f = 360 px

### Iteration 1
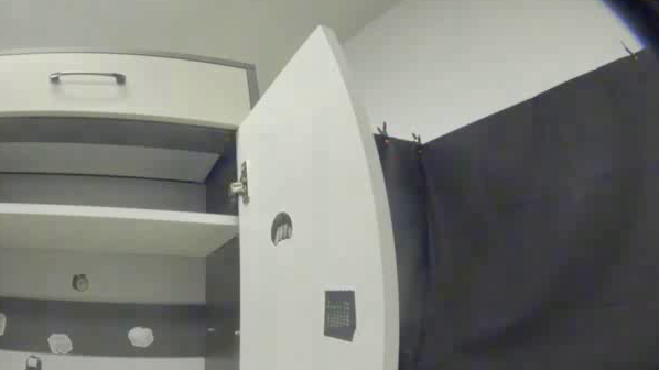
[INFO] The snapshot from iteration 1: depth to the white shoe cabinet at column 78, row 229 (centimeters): 41.0

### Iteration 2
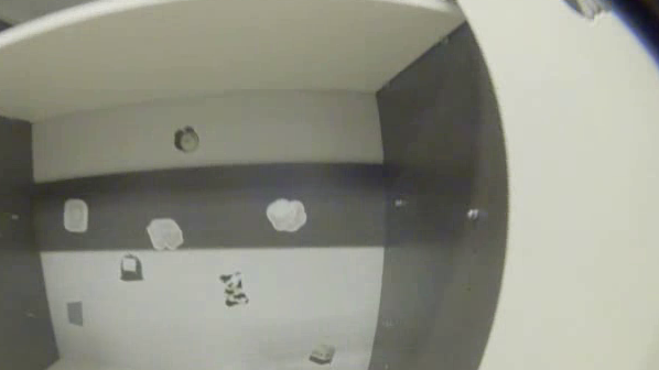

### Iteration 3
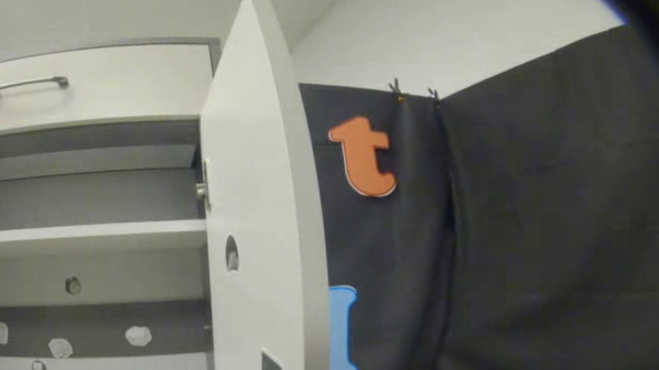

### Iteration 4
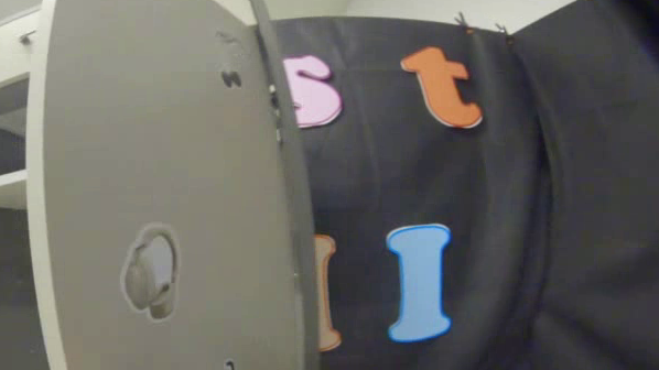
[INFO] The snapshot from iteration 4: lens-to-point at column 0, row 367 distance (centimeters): 31.1

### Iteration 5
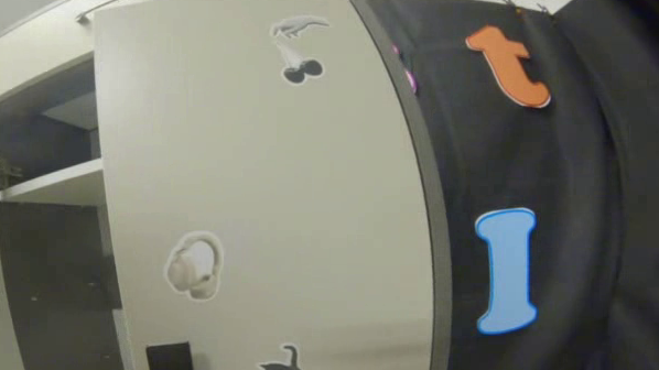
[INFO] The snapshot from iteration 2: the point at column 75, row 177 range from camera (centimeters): 39.4
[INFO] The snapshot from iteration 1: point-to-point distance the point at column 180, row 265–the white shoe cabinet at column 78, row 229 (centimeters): 27.3
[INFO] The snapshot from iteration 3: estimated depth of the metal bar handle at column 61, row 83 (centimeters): 35.7
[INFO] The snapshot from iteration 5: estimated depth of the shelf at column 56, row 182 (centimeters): 33.1
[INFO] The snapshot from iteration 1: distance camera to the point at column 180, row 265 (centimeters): 64.7
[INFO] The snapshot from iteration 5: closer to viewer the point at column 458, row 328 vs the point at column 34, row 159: point at column 34, row 159
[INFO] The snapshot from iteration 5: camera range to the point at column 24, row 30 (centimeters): 33.9
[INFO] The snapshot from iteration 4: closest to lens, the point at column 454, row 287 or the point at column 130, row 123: point at column 130, row 123
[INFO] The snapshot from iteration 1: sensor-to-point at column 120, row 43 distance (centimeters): 170.5
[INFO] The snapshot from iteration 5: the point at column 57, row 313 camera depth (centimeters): 37.8
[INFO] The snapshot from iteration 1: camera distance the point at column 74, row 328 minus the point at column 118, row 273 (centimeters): -10.0
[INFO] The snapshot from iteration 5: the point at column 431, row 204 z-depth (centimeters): 29.6
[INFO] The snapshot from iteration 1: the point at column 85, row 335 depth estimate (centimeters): 47.6
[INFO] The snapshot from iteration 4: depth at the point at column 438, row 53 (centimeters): 94.4
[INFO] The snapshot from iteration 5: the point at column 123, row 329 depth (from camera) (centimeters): 55.6
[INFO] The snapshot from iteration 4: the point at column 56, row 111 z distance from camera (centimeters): 11.2
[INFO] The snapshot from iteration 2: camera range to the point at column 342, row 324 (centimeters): 46.0
